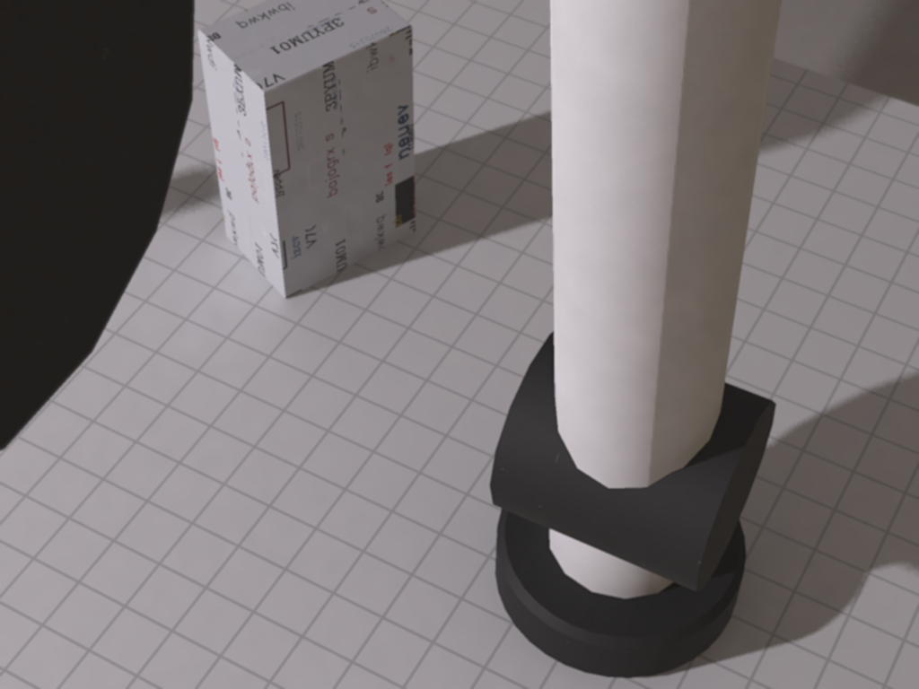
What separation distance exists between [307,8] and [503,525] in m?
0.30

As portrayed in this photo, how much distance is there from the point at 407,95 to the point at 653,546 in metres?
0.32

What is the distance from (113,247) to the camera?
0.24 metres

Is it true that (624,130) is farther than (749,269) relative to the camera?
No

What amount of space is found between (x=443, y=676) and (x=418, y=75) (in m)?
0.46

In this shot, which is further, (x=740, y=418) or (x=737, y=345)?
(x=737, y=345)

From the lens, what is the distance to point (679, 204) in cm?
54.2

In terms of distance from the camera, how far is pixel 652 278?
1.889 ft

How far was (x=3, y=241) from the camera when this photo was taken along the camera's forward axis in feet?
0.70

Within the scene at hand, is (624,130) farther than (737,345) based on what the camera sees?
No

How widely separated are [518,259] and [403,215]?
7.4cm

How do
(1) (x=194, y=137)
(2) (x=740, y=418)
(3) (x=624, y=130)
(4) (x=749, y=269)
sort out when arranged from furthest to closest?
(1) (x=194, y=137)
(4) (x=749, y=269)
(2) (x=740, y=418)
(3) (x=624, y=130)

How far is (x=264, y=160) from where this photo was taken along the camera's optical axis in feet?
2.87

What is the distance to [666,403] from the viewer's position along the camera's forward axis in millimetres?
647

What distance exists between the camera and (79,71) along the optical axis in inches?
8.47

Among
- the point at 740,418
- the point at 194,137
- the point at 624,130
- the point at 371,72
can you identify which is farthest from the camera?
the point at 194,137

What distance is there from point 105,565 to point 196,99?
0.37 m

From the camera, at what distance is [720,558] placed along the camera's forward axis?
76.4 cm

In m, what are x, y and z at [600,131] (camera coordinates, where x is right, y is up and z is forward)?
(0.046, 0.069, 0.521)

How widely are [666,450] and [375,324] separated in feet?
0.98

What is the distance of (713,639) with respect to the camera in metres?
0.79

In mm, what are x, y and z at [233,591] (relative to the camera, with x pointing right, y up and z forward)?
(-114, -125, 817)

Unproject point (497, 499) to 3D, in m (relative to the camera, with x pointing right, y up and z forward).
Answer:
(0.018, -0.072, 0.746)
